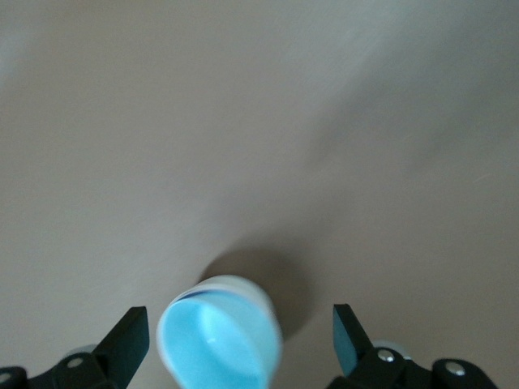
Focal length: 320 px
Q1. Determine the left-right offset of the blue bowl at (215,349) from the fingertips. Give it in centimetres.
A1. 3.4 to the left

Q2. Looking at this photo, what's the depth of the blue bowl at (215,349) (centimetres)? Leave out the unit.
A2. 30.8

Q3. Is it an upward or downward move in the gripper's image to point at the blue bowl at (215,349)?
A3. down

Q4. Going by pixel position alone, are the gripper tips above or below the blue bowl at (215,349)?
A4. above

